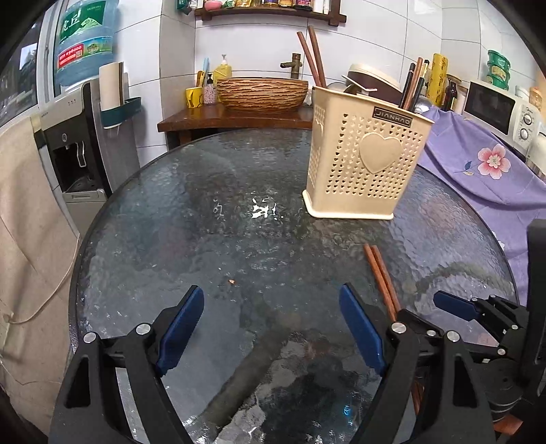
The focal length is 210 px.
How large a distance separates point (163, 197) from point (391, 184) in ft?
1.05

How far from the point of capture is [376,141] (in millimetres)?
189

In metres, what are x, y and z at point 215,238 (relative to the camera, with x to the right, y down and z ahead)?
(-0.063, 0.010, 0.227)

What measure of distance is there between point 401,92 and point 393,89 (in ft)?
0.20

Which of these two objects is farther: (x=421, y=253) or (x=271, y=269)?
(x=421, y=253)

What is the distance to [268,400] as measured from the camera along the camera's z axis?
0.11m

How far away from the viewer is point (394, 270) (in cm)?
20.5

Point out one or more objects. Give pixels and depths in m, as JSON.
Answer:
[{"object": "table", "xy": [171, 212], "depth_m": 0.257}]

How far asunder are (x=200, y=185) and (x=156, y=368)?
0.943ft

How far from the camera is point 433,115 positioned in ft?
2.33

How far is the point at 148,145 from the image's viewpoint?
0.76m

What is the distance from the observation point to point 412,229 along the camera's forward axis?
10.32 inches

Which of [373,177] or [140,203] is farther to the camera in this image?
[140,203]

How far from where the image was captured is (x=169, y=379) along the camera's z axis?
4.50 inches

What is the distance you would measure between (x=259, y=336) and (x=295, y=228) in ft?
0.44

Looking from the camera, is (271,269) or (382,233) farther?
(382,233)

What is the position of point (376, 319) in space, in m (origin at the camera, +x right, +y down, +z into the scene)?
(0.046, 0.040, 0.078)

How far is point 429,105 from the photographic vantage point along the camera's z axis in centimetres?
19.4
